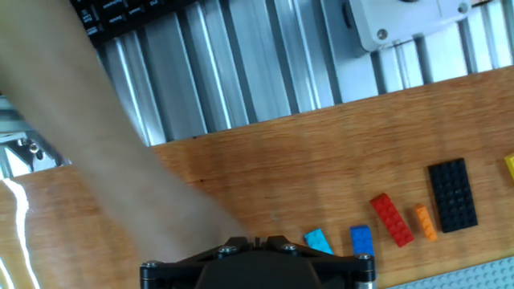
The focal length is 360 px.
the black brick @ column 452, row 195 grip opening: 33 millimeters
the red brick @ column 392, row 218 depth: 327 millimeters
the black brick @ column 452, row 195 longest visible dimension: 63 millimeters
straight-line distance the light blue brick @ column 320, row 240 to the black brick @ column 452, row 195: 126 millimeters
